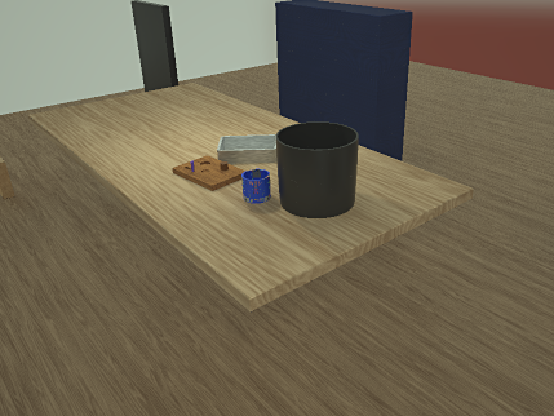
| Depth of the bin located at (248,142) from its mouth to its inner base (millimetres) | 32 |
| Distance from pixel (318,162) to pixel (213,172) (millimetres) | 370 |
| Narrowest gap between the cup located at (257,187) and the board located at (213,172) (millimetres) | 74 |
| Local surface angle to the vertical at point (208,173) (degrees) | 89 |
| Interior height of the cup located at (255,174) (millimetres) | 51 |
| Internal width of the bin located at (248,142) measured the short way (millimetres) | 104 |
